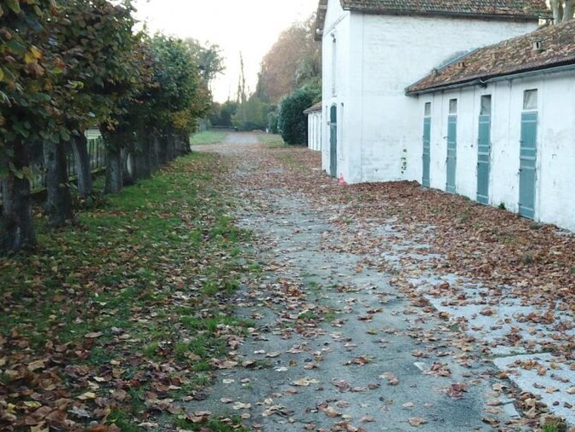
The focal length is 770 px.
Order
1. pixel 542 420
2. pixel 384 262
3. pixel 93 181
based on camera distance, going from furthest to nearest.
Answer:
pixel 93 181, pixel 384 262, pixel 542 420

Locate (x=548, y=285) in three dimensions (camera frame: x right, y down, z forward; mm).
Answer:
(3732, 990, 10764)

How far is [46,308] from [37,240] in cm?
415

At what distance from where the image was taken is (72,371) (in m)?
7.15

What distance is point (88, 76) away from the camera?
488 inches

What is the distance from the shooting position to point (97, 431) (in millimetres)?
5828

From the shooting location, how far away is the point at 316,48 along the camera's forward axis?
72.5m

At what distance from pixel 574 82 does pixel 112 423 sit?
39.0ft

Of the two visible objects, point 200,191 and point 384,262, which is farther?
point 200,191

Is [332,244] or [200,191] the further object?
[200,191]

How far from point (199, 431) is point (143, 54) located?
13184 mm

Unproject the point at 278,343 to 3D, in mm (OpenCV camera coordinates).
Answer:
(-87, 1370, 8355)

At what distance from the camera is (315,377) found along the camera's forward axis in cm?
722

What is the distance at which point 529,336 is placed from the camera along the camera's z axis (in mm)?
8359

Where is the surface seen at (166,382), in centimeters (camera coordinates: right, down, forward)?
(-107, 148, 705)

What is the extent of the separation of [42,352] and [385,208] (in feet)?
47.7

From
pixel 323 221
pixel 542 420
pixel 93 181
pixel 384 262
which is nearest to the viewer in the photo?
pixel 542 420

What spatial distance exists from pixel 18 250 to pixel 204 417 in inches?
295

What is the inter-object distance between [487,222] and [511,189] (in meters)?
1.85

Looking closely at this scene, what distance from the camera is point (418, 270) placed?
12.3 meters

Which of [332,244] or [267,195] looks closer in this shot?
[332,244]

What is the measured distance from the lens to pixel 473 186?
68.9ft

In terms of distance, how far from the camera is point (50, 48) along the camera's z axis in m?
10.6
